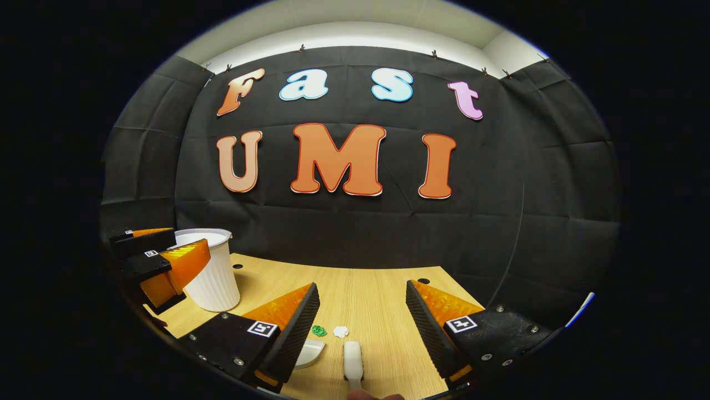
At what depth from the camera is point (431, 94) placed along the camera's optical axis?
0.628 metres

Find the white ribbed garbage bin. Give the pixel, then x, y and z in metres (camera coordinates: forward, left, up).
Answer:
(213, 274), at (0.304, 0.361, -0.201)

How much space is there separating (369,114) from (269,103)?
1.534 ft

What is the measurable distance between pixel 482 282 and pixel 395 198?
0.759 meters

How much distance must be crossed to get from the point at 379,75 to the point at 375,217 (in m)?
0.749

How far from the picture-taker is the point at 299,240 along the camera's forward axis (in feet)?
2.378

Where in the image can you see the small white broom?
(353, 359)

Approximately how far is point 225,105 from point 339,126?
0.683 meters

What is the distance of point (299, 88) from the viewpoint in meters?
0.622

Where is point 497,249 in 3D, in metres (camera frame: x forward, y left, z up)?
(0.688, -0.745, -0.271)

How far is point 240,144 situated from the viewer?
64.1 cm

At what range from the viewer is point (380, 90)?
63.1 cm

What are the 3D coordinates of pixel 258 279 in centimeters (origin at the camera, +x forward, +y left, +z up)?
(55.9, 38.2, -33.3)

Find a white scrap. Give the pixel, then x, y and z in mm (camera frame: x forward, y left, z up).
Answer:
[340, 331], at (332, 39, -356)

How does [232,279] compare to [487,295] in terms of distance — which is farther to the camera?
[487,295]

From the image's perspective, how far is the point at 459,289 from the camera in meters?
0.508

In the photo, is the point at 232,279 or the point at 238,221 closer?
the point at 232,279

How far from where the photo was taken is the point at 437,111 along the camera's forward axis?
63.9 cm

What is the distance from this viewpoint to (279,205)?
694 millimetres
